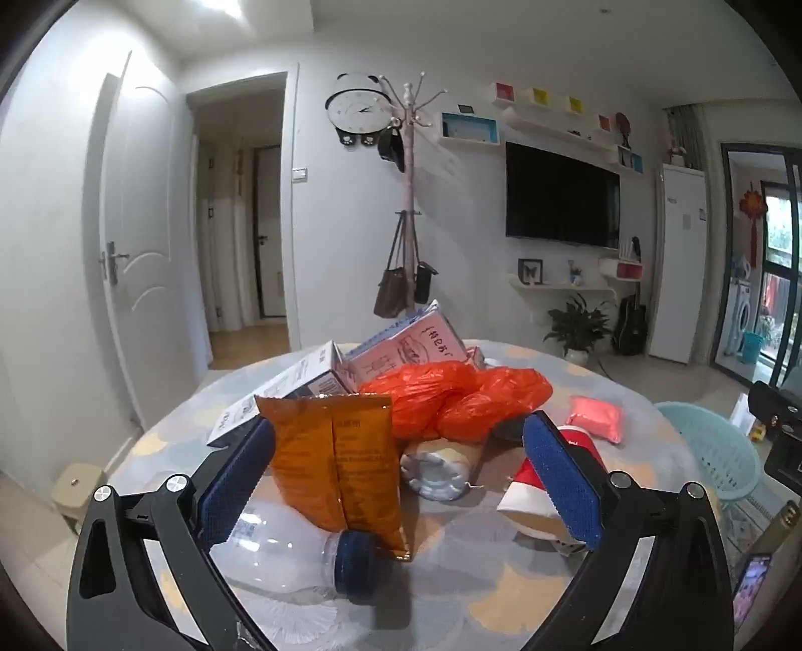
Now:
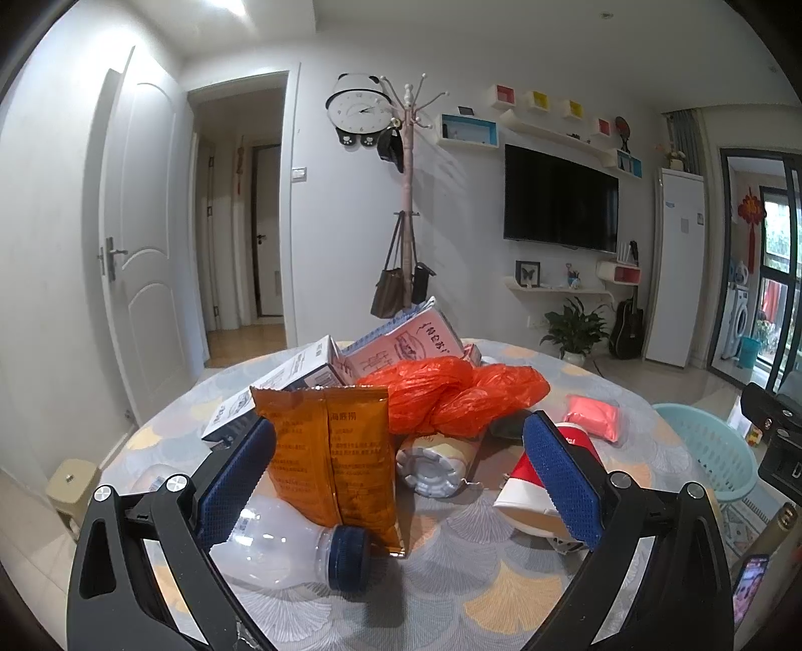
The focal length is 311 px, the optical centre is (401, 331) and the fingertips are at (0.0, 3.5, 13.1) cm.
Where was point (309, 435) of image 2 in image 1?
[314, 442]
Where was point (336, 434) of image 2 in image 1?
[341, 441]
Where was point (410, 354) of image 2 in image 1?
[413, 357]
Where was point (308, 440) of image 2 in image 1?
[313, 448]
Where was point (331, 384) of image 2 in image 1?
[335, 392]
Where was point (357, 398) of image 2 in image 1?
[361, 406]
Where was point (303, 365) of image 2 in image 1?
[307, 371]
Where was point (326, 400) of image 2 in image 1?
[330, 408]
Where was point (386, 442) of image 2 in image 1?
[390, 448]
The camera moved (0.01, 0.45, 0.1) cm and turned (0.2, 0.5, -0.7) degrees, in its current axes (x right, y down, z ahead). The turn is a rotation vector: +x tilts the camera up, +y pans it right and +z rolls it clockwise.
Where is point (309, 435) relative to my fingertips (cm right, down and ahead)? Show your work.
In image 1: (314, 442)
Lens distortion: small
With the camera's turn undone = (314, 442) rotated by (-0.2, -0.5, 0.7) degrees = (310, 442)
Disparity in y = 442 - 435 = 7 px, too small to triangulate
Depth by eye ≈ 15.4 cm
Right of the camera ≈ -4.9 cm
Down from the camera ≈ 5.5 cm
Offset = (right, down, depth) - fingertips = (-4.9, 5.5, 15.4) - (0.0, 3.5, 13.1) = (-4.9, 2.0, 2.3) cm
Would closing now pinch that exact spot? no
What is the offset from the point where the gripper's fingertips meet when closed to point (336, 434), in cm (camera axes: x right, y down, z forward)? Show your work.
In image 1: (341, 441)
Lens distortion: small
With the camera's turn undone = (341, 441) rotated by (-0.2, -0.5, 0.7) degrees = (337, 442)
Disparity in y = 442 - 434 = 8 px, too small to triangulate
Depth by eye ≈ 15.4 cm
Right of the camera ≈ -3.4 cm
Down from the camera ≈ 5.4 cm
Offset = (right, down, depth) - fingertips = (-3.4, 5.4, 15.4) - (0.0, 3.5, 13.1) = (-3.4, 1.9, 2.3) cm
Would closing now pinch that exact spot? no
